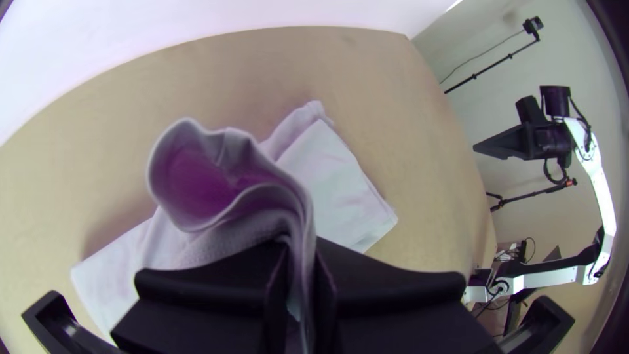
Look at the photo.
Query: Given the point at (207, 300) and the point at (474, 246), return the one farther from the camera.
Result: the point at (474, 246)
Query: Which has the lower depth value, the point at (392, 61) or the point at (236, 105)?
Result: the point at (236, 105)
Query: Guess how far the point at (146, 161) is from the lens.
Result: 19.4 centimeters
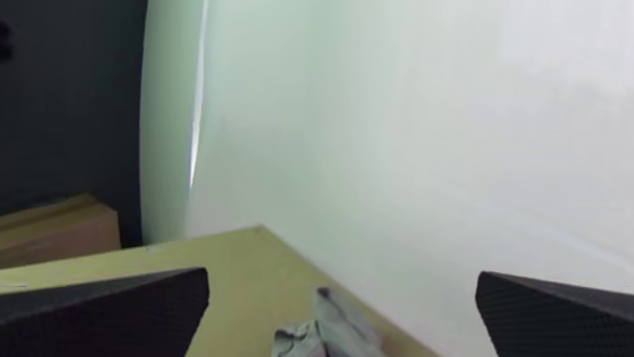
Query: Given the point at (615, 23) and the point at (567, 276), return the one farther from the camera.
Result: the point at (567, 276)
Query: Which has the lower depth value, the point at (529, 29) or the point at (345, 55)?
Result: the point at (529, 29)
Query: Guess how far the point at (151, 6) is from the lens.
Result: 142.7 centimeters
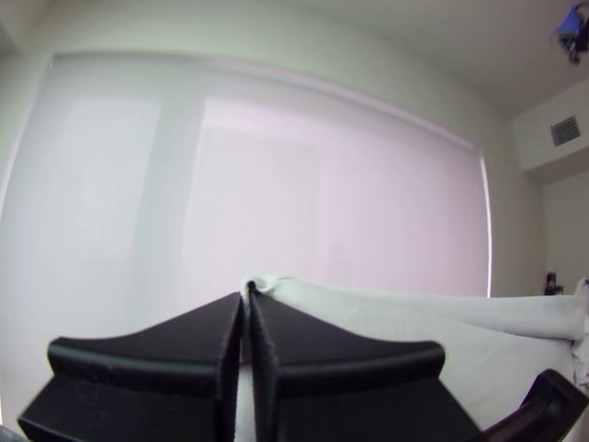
Query: Given the point at (445, 154) and the point at (137, 105), return the one farther from the camera.
Result: the point at (445, 154)
Query: Guess how far the point at (276, 138) is from the lens.
Result: 76.8 centimeters
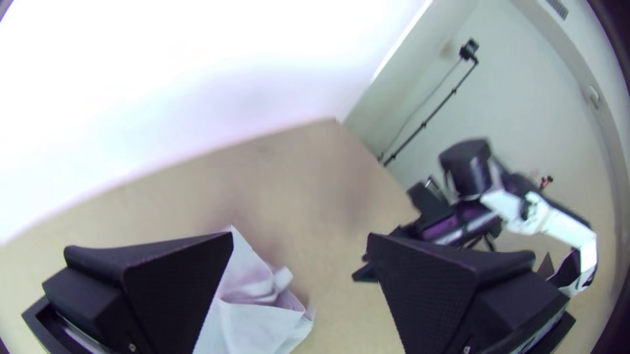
Query: Given the point at (328, 329) and the point at (313, 52), return the one farther from the camera.
Result: the point at (313, 52)
Query: Guess how far the point at (393, 47) is from the lens.
Result: 68.0 centimeters
